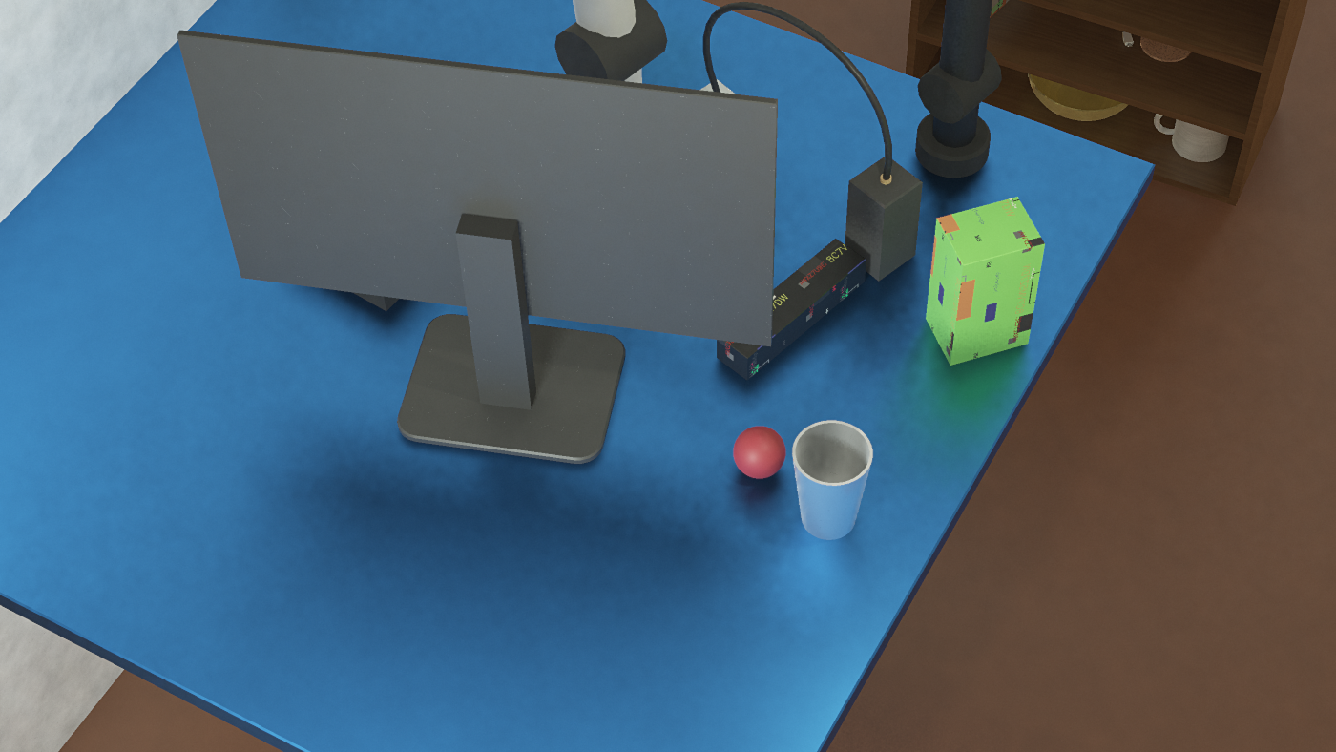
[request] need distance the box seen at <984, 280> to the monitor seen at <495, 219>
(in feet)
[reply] 1.7
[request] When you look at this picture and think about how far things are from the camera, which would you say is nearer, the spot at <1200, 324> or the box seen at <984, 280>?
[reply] box seen at <984, 280>
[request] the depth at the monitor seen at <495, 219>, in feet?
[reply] 7.1
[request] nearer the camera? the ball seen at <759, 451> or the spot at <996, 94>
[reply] ball seen at <759, 451>
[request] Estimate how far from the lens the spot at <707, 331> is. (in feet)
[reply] 7.3
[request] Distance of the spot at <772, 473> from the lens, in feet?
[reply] 7.5
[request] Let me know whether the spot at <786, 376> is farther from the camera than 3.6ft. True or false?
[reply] True.
